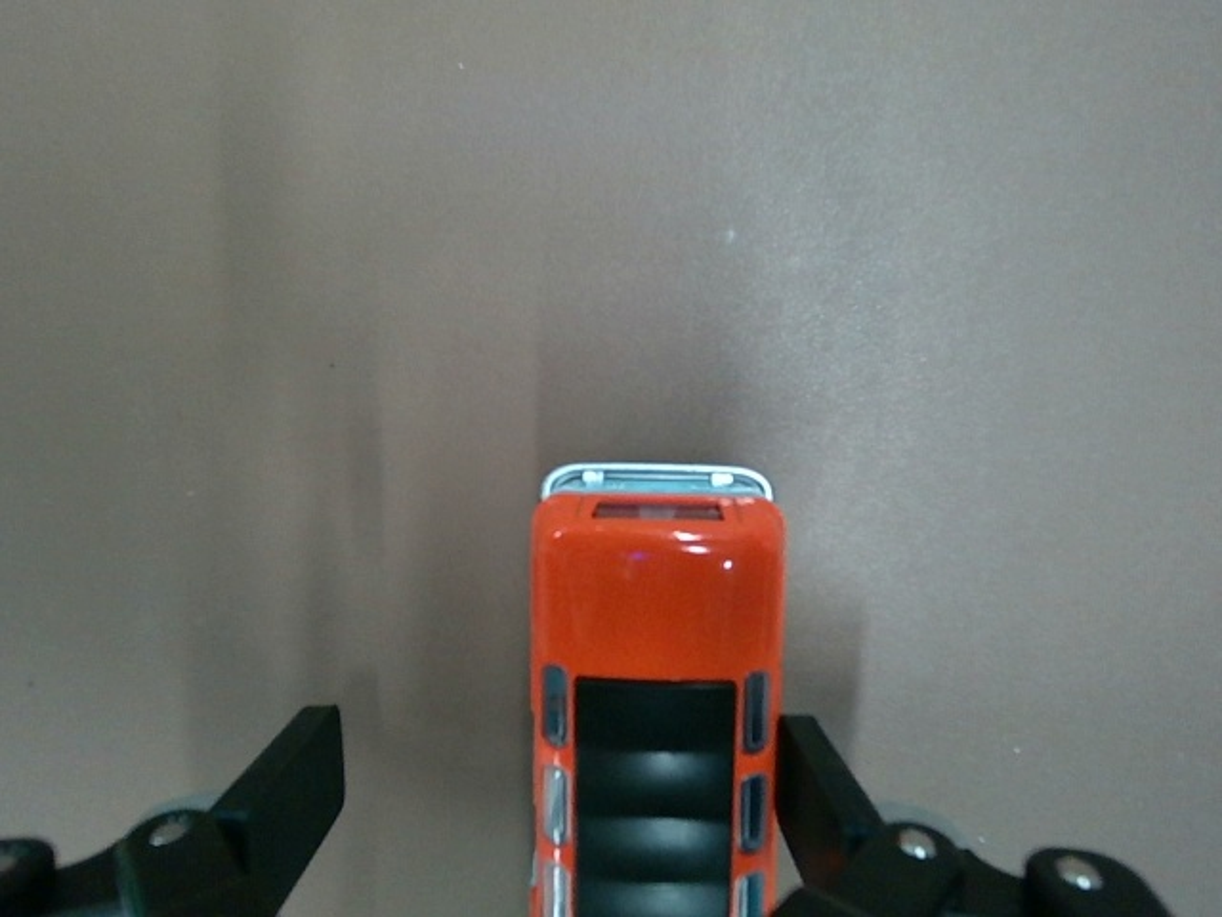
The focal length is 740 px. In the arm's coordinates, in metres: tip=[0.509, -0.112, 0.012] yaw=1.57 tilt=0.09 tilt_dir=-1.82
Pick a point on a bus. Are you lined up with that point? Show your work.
Bus: pixel (653, 709)
Where the gripper would land: (567, 730)
Error right in the picture ≈ 0.020 m
Error up in the picture ≈ 0.017 m
Picture right, in the arm's axes = (cos(yaw), sin(yaw)) = (cos(1.57), sin(1.57)) = (0.001, 1.000)
Picture up, in the arm's axes = (-sin(yaw), cos(yaw)) = (-1.000, 0.001)
Move = error right × picture right + error up × picture up = 0.020 × (0.001, 1.000) + 0.017 × (-1.000, 0.001) = (-0.017, 0.020) m
New position = tip + move = (0.509, -0.112) + (-0.017, 0.020) = (0.492, -0.092) m
Distance to move = √((-0.017)² + 0.020²) = 0.026 m
Lined up (within 0.02 m)? 0.026 ≥ 0.02, so no
